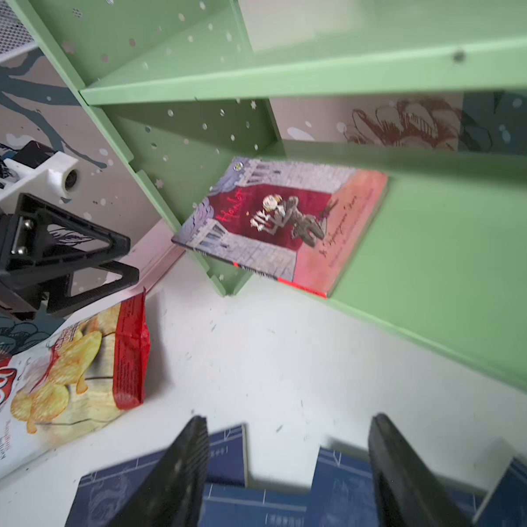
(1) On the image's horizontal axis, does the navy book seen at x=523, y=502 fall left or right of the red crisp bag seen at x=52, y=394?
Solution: right
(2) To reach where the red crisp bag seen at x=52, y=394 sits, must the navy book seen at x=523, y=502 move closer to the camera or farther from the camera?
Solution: farther
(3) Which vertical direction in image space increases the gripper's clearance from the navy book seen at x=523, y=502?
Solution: up
